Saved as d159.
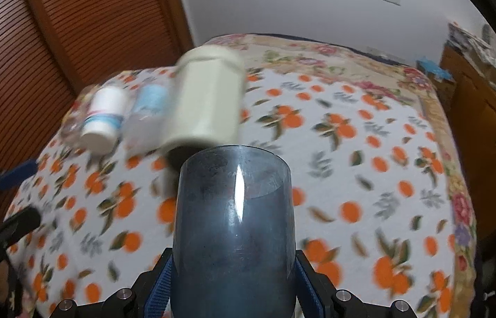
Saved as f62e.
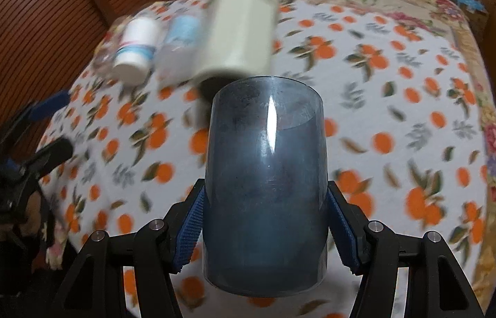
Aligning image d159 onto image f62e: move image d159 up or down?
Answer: up
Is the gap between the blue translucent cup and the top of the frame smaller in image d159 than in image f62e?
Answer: no
